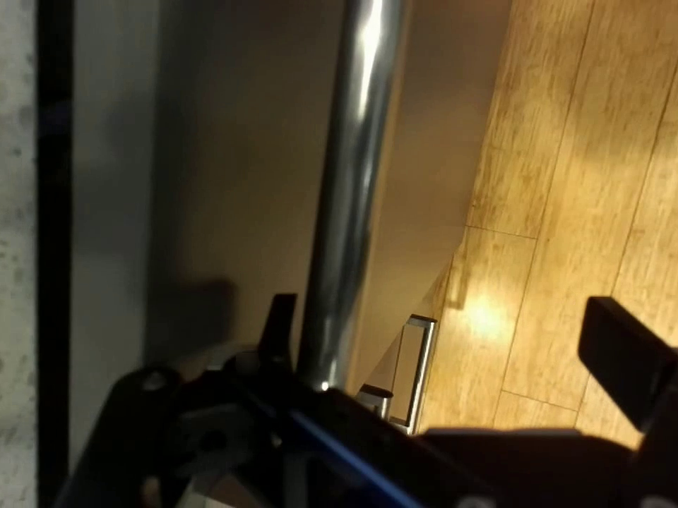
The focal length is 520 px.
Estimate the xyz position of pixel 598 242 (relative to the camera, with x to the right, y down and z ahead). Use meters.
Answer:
(0.440, -0.020, 0.878)

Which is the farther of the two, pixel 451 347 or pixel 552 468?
pixel 451 347

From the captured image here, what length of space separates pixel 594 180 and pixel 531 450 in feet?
2.89

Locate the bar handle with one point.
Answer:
[353,176]

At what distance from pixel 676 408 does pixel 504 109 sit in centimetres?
87.6

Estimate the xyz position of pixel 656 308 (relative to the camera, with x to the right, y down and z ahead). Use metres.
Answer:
(0.534, 0.092, 0.869)

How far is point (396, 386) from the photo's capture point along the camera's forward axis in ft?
2.30

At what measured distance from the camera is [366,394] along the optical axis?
0.53 meters

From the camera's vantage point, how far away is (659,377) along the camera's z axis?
122 mm

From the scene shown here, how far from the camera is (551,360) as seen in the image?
3.067 feet

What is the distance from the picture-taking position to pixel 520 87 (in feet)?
2.88

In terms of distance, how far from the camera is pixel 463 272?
963 millimetres

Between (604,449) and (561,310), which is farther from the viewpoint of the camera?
(561,310)

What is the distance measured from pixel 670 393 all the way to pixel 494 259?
870 millimetres

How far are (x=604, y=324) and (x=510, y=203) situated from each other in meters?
0.81

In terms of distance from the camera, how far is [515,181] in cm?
90.5

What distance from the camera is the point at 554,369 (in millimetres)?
935

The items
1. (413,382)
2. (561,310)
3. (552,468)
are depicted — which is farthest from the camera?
(561,310)
